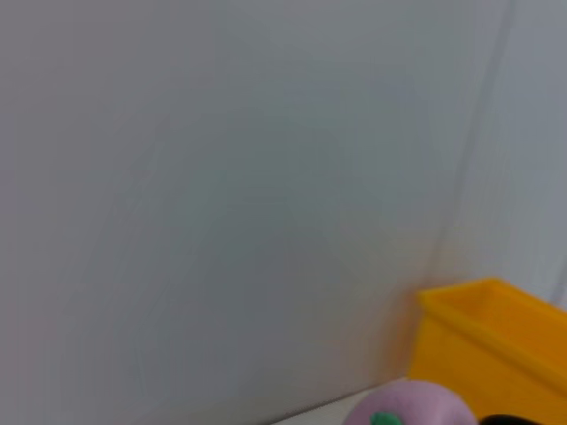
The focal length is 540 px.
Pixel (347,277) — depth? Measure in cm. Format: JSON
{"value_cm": 50.7}
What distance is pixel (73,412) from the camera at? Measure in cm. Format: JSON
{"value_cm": 35.7}
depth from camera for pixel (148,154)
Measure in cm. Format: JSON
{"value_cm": 33.1}
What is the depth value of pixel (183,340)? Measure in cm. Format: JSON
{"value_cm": 39.6}
